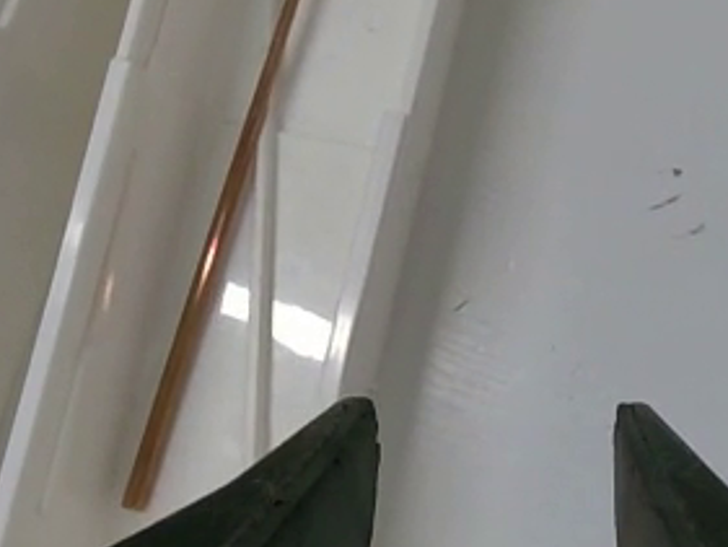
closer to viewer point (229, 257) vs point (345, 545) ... point (345, 545)
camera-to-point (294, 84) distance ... 38 cm
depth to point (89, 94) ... 37 cm
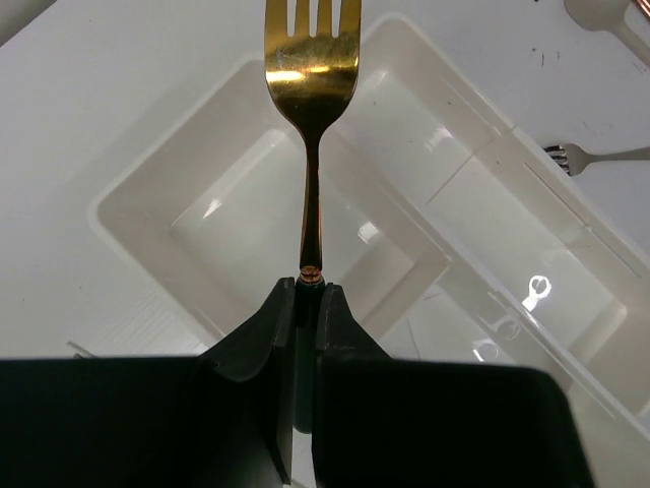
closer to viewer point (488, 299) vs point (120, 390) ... point (120, 390)
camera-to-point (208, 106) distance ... 25 cm
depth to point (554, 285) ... 33 cm
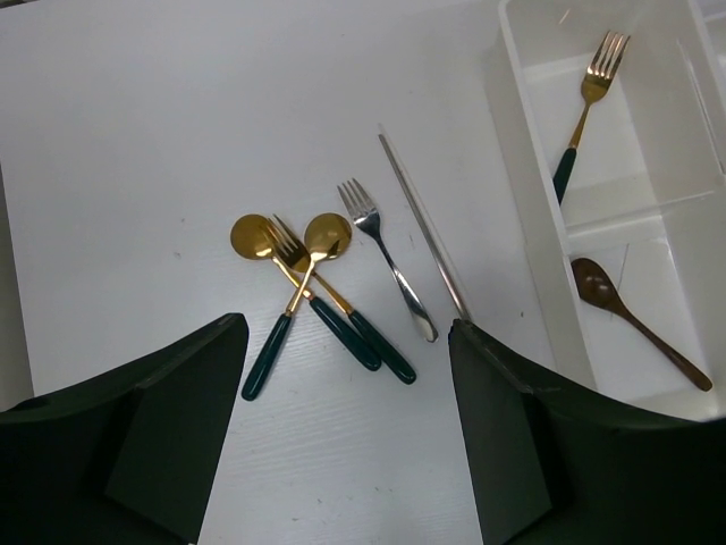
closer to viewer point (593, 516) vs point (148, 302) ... point (593, 516)
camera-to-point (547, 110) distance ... 41 cm
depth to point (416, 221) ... 41 cm
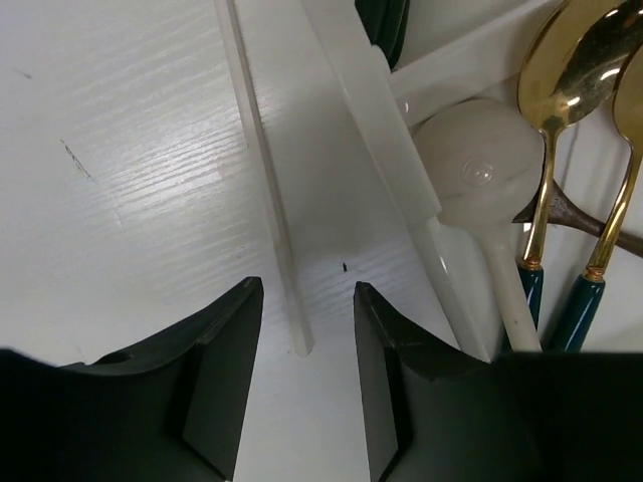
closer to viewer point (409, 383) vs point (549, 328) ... point (409, 383)
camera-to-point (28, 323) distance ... 18 cm
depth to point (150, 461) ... 6 cm
